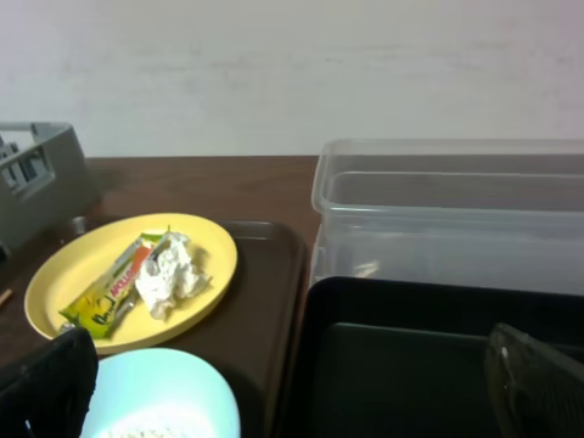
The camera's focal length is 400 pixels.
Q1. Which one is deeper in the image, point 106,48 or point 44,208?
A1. Point 106,48.

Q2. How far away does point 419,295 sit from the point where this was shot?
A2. 0.297 meters.

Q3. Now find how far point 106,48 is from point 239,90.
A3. 0.203 meters.

